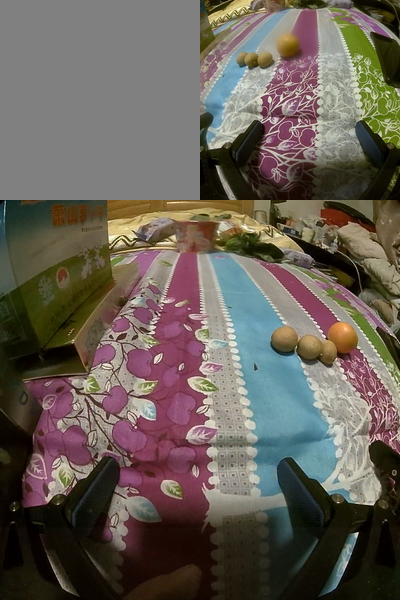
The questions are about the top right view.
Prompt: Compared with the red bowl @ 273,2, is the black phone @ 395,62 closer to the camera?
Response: Yes

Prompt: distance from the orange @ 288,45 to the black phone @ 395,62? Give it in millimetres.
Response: 178

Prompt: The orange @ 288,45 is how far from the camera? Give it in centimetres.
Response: 15

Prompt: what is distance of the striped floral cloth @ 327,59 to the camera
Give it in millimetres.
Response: 152

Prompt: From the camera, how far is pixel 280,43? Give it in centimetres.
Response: 15

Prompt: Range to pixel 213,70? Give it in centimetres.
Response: 18

